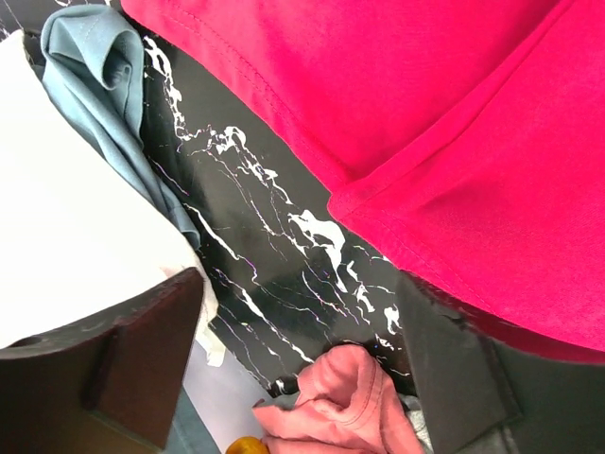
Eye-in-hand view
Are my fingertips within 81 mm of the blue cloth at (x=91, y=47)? no
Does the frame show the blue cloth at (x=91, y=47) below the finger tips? no
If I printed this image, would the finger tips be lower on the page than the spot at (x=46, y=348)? no
